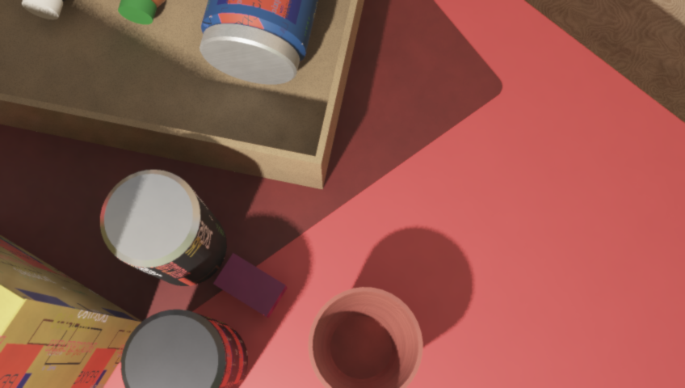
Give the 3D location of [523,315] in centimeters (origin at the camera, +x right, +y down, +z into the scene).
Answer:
(14.8, 10.0, 54.8)

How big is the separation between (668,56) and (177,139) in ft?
2.064

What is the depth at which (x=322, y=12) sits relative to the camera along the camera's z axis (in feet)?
1.994

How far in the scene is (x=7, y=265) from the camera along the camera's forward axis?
0.409 meters

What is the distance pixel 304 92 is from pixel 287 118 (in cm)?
2.8

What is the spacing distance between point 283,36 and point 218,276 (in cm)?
19.6

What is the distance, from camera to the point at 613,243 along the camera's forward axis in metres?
0.564

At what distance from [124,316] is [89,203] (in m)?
0.115

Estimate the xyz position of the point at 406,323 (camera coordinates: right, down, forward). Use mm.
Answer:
(46, 93, 482)

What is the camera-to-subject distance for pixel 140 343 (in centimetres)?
42.0

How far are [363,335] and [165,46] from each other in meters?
0.307

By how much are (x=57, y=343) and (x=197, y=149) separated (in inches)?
7.43

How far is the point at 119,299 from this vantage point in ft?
1.793

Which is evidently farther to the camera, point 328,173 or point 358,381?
point 328,173

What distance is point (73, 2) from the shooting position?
607 mm

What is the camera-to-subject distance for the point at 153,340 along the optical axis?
42.1 cm

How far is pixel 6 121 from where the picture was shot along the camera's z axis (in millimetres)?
569

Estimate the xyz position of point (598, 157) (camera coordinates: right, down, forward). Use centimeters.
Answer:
(22.3, -3.2, 58.2)

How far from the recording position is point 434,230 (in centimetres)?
56.4

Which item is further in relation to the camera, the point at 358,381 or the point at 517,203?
the point at 517,203
